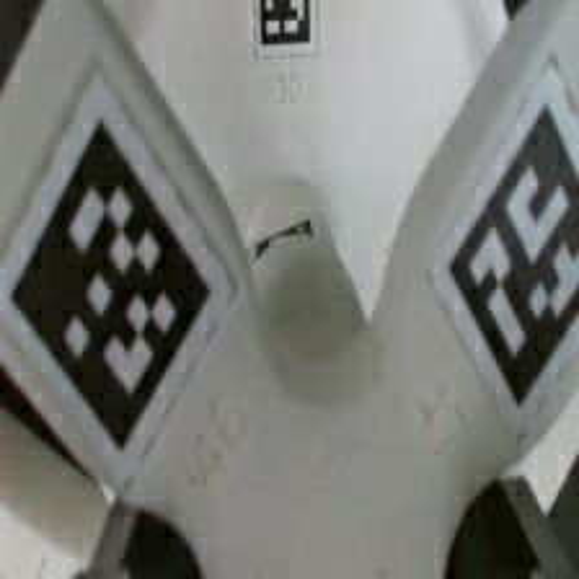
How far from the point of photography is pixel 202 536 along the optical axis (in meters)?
0.072

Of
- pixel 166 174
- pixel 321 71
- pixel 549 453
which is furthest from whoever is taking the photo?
pixel 549 453

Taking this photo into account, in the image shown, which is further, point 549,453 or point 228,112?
point 549,453

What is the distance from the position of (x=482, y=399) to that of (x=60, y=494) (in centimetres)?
19.4

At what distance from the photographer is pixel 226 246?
2.42 inches

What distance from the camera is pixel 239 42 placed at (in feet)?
0.559

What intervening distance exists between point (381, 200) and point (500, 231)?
12.4 cm

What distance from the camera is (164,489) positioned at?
6.9cm

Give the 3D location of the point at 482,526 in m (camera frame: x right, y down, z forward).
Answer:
(0.035, 0.025, 0.075)

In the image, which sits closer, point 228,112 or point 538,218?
point 538,218

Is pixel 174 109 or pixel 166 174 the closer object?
pixel 166 174

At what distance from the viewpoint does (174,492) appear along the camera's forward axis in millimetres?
69

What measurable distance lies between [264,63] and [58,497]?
148 millimetres

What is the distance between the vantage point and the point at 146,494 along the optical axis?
6.9cm

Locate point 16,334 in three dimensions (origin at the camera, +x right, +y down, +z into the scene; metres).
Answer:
(-0.041, 0.004, 0.060)

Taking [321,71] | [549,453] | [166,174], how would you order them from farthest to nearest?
[549,453], [321,71], [166,174]

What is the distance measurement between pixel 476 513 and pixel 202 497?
50 millimetres

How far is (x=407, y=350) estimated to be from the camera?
0.066 m

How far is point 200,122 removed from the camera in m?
0.176

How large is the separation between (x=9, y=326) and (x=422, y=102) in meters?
0.160

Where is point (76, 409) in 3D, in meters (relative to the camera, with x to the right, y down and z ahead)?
(-0.034, 0.011, 0.064)

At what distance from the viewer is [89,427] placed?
6.5 centimetres
